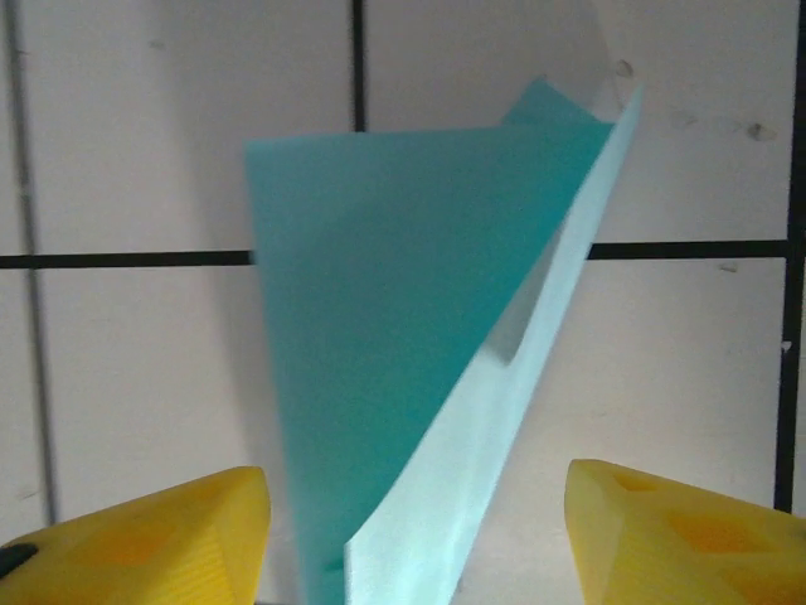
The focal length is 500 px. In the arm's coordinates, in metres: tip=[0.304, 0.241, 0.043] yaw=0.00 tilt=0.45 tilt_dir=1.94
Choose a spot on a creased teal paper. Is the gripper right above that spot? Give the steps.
Creased teal paper: at (407, 555)
Going straight down, the gripper lands at: (433, 441)
Error right in the picture ≈ -0.007 m
Error up in the picture ≈ -0.030 m
Picture right, in the arm's axes = (cos(yaw), sin(yaw)) = (cos(0.00), sin(0.00)) = (1.000, 0.000)
Picture up, in the arm's axes = (-sin(yaw), cos(yaw)) = (0.000, 1.000)
Move = error right × picture right + error up × picture up = -0.007 × (1.000, 0.000) + (-0.030) × (0.000, 1.000) = (-0.007, -0.030) m
New position = tip + move = (0.304, 0.241) + (-0.007, -0.030) = (0.297, 0.211) m
Distance to move = √((-0.007)² + (-0.030)²) = 0.031 m
Lined up (within 0.02 m)? 0.031 ≥ 0.02, so no
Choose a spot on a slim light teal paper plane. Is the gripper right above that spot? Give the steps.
Slim light teal paper plane: at (421, 255)
Going straight down, the gripper lands at: (433, 441)
Error right in the picture ≈ -0.002 m
Error up in the picture ≈ 0.046 m
Picture right, in the arm's axes = (cos(yaw), sin(yaw)) = (cos(0.00), sin(0.00)) = (1.000, 0.000)
Picture up, in the arm's axes = (-sin(yaw), cos(yaw)) = (0.000, 1.000)
Move = error right × picture right + error up × picture up = -0.002 × (1.000, 0.000) + 0.046 × (0.000, 1.000) = (-0.002, 0.046) m
New position = tip + move = (0.304, 0.241) + (-0.002, 0.046) = (0.302, 0.287) m
Distance to move = √((-0.002)² + 0.046²) = 0.046 m
Lined up (within 0.02 m)? 0.046 ≥ 0.02, so no
